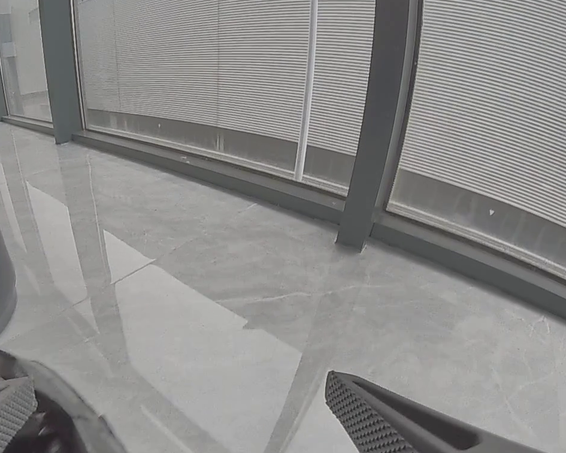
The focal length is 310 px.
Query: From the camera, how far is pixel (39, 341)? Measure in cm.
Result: 34.4 cm
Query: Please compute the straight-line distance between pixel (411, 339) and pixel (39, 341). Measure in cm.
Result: 58.0 cm
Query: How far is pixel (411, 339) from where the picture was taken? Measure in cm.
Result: 49.8 cm
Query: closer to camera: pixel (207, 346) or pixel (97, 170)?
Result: Pixel (207, 346)
